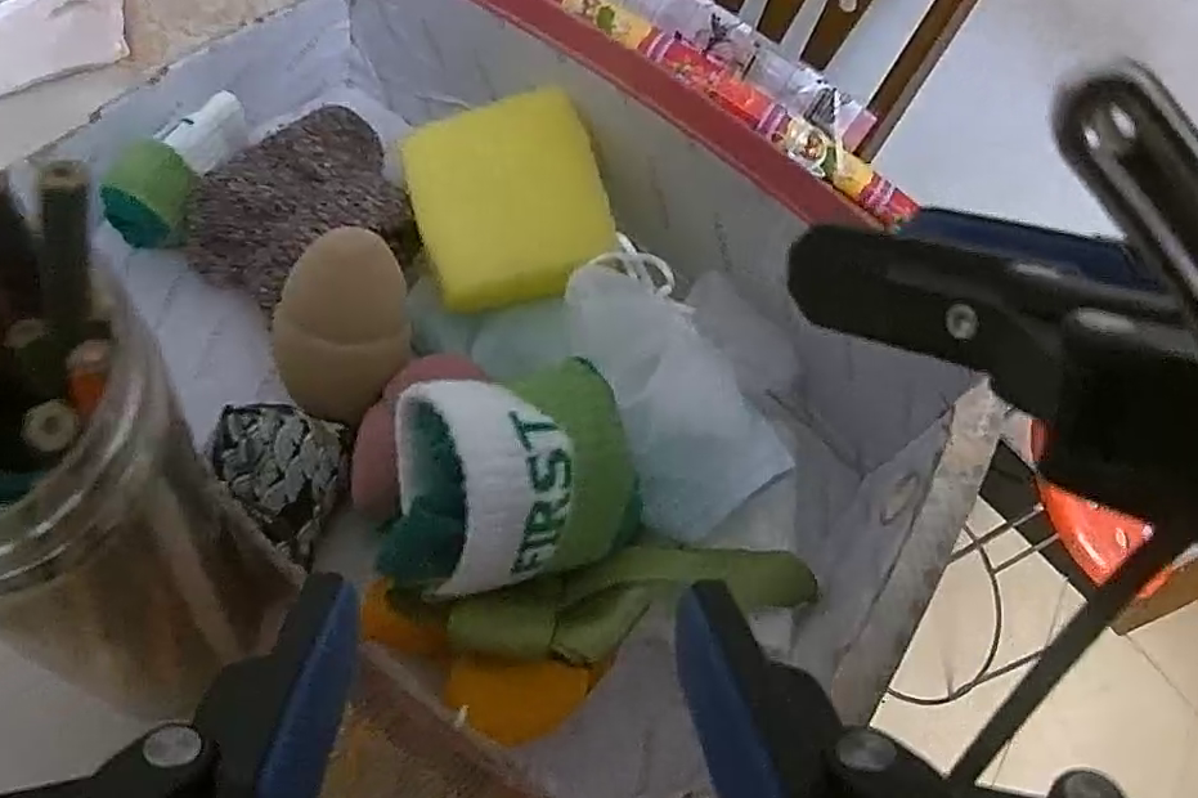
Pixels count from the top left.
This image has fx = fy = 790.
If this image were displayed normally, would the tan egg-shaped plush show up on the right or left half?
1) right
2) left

2)

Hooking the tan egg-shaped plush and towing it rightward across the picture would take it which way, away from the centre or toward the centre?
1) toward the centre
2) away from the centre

1)

